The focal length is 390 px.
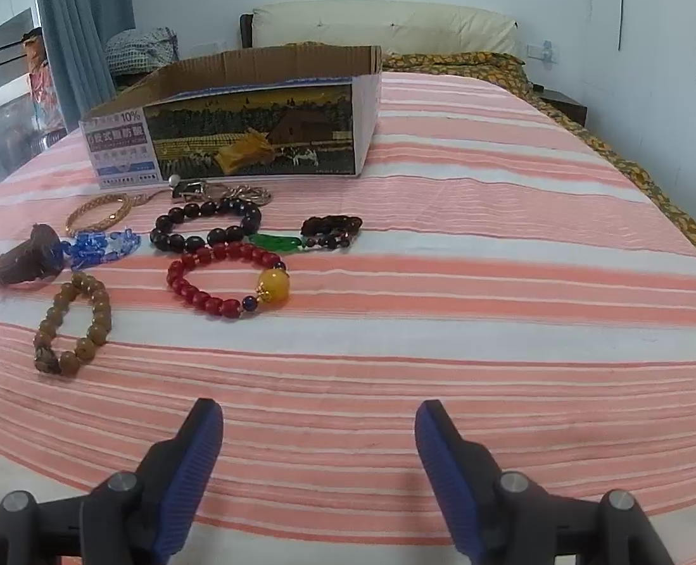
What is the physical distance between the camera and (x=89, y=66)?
55.22 inches

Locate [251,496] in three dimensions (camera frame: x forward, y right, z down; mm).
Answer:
(119, -33, 75)

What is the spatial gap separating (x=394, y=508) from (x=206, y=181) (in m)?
0.28

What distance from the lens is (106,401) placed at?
0.15 metres

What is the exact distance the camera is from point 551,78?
2.23 metres

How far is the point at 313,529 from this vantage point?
11.0 cm

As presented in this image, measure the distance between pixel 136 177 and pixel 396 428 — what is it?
13.27 inches

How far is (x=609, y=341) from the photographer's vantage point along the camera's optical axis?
17.1 cm

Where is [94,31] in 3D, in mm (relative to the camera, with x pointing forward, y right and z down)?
(1355, -1253, -1320)

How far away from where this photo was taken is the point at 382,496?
11.9cm

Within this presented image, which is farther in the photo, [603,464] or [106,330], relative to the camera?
[106,330]

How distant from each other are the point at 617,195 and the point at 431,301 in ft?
0.85

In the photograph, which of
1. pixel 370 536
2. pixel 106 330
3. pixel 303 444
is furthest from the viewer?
pixel 106 330

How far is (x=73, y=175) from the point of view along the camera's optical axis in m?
0.39

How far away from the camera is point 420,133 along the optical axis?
40.5 cm

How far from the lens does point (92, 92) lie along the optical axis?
57.66 inches

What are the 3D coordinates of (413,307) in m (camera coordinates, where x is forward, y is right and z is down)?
(0.195, 0.033, 0.012)

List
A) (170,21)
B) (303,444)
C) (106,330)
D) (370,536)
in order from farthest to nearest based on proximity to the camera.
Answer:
(170,21) → (106,330) → (303,444) → (370,536)

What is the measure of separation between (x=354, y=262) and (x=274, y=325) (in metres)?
0.06

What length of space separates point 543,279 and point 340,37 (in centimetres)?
230.5

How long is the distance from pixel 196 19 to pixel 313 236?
8.788ft

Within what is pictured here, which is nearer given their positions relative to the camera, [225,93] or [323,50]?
[225,93]
